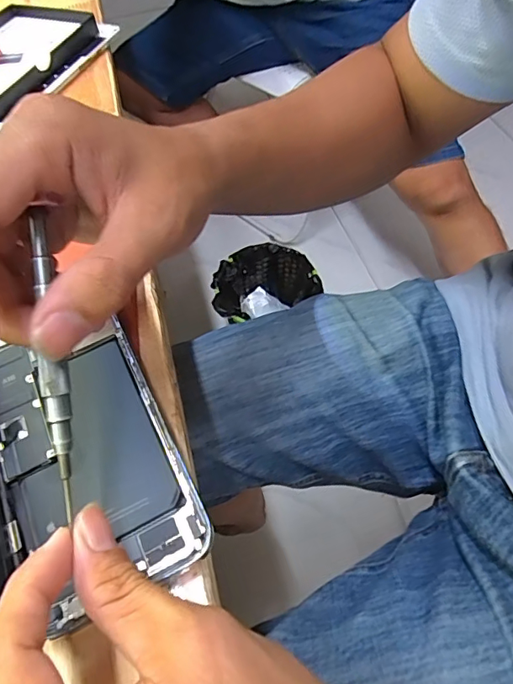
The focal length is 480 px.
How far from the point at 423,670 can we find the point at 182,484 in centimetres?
17.5

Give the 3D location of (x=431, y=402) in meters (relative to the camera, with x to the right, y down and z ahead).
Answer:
(0.133, 0.045, 0.382)

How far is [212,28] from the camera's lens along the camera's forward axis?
33.12 inches

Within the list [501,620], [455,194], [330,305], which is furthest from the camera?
[455,194]

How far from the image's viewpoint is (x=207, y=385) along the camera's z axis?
0.381 meters

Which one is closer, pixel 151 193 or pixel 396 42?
pixel 151 193

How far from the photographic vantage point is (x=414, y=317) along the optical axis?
396 mm

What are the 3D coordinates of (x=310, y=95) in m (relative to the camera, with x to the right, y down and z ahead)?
(0.031, -0.145, 0.280)

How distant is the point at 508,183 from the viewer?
1188 mm

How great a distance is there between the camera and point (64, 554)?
15.7cm

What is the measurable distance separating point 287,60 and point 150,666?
1.002 m

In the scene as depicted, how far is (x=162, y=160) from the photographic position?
0.600 ft

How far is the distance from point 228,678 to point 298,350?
10.86 inches

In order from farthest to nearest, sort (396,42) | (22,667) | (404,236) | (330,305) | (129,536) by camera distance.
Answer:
(404,236)
(330,305)
(396,42)
(129,536)
(22,667)

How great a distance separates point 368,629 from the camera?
0.965ft

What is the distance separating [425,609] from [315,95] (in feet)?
1.028

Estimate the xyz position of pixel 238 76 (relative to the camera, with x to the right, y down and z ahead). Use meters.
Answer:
(-0.038, -0.517, 0.916)

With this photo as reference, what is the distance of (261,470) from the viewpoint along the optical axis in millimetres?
400

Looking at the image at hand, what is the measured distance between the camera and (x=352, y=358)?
1.272 ft

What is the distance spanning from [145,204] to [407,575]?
302mm

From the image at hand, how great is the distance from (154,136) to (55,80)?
0.951ft

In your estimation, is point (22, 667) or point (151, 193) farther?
point (151, 193)
